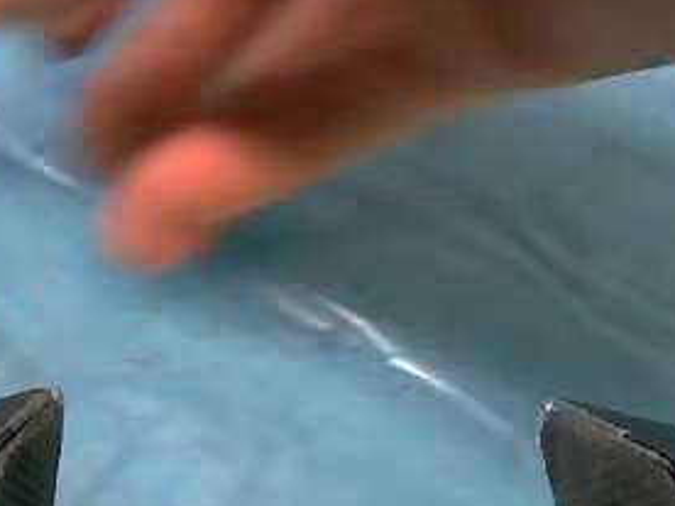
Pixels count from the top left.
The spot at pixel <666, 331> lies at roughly 19.7 cm from the camera.
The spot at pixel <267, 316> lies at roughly 17.3 cm from the camera.
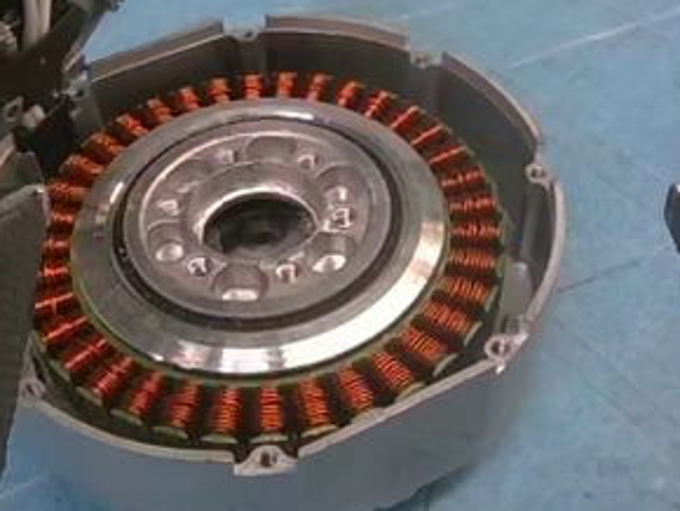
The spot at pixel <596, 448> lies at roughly 15.5 cm from the camera.
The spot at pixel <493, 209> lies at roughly 14.8 cm from the camera.
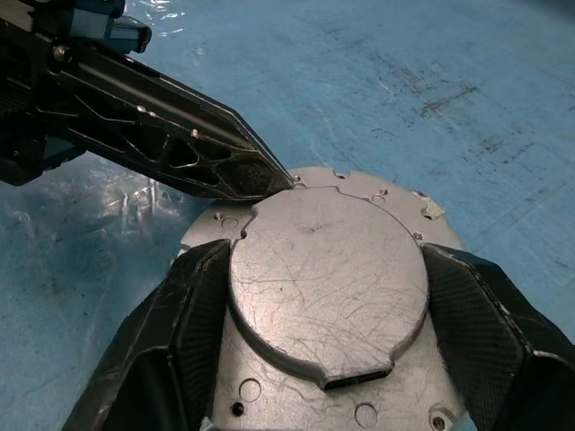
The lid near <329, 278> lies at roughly 9.2 cm from the camera.
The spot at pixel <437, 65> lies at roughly 24.9 cm from the camera.
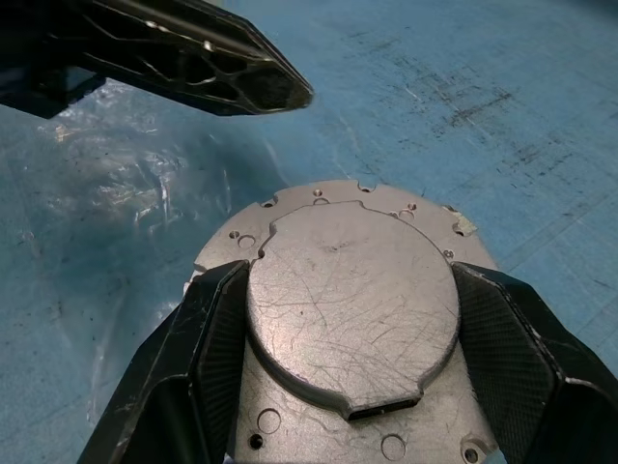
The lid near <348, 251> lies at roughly 10.1 cm from the camera.
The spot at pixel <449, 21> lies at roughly 28.9 cm from the camera.
